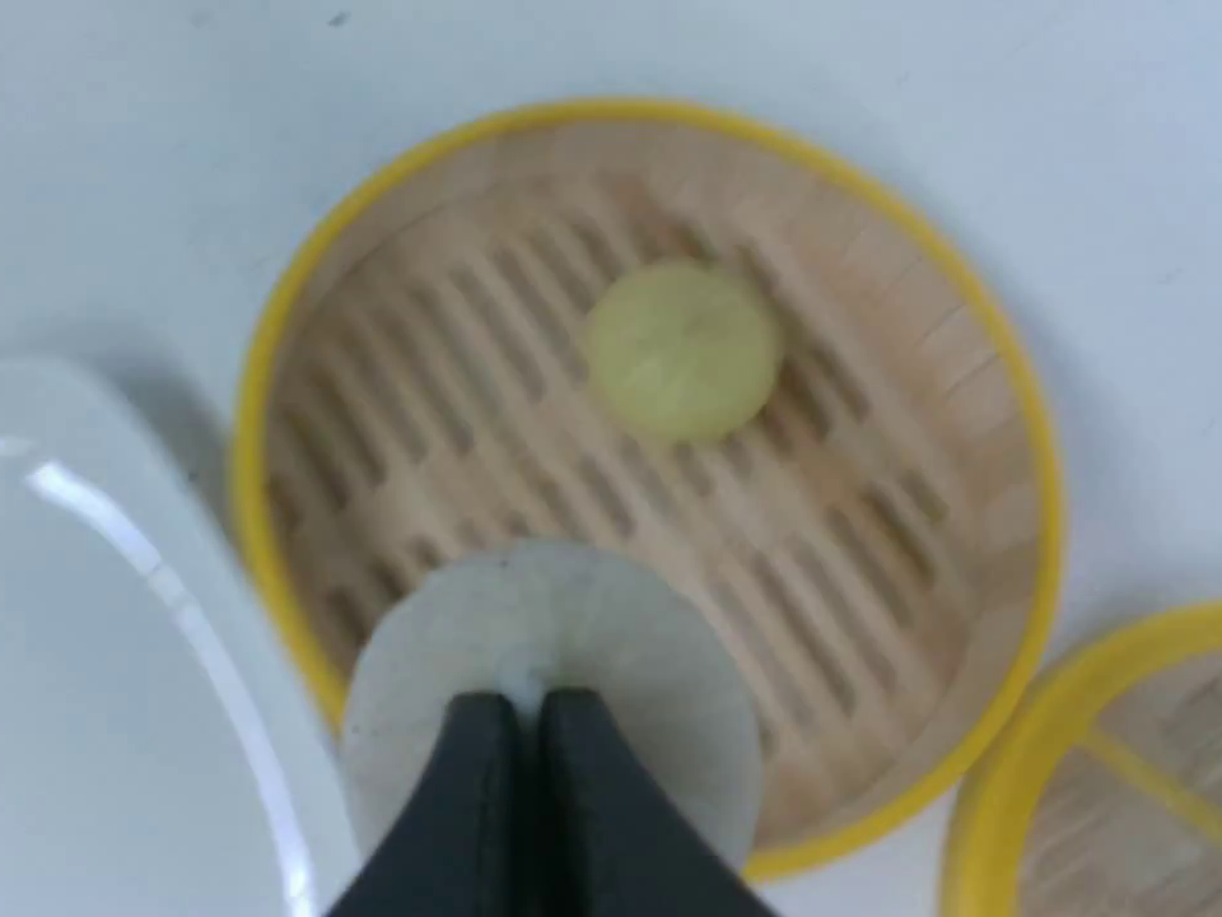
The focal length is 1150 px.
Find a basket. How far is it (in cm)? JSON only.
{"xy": [852, 530], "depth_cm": 33.7}
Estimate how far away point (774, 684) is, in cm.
32.3
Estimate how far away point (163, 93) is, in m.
0.393
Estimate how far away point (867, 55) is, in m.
0.415
